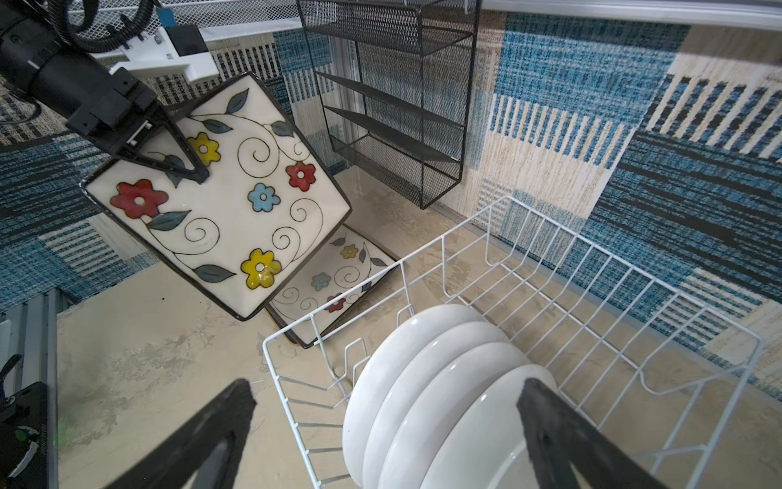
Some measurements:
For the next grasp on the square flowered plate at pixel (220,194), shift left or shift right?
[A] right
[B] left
[B] left
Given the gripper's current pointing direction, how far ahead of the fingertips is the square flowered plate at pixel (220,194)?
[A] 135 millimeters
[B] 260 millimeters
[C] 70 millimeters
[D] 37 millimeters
[B] 260 millimeters
